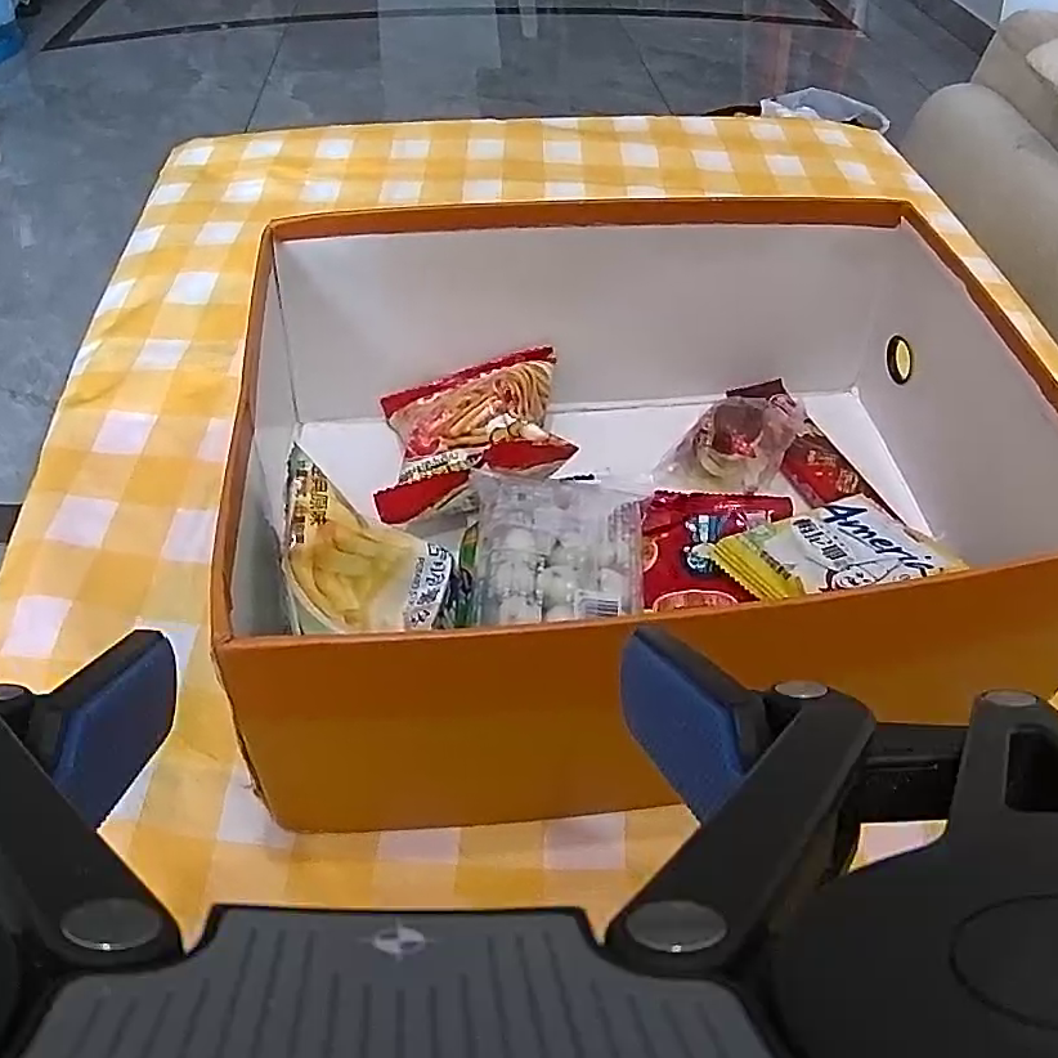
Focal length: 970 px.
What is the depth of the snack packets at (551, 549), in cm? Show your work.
Real size ≈ 5.8 cm
Opposite edges: (477, 548), (638, 551)
Size in pixels = √((638 - 477)² + (551 - 548)²) = 161 px
Depth = focal length · real size / size in pixels = 970 · 5.8 / 161 = 34.9 cm
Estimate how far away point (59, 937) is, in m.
0.058
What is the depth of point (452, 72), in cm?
191.1
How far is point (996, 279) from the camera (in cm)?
54.8
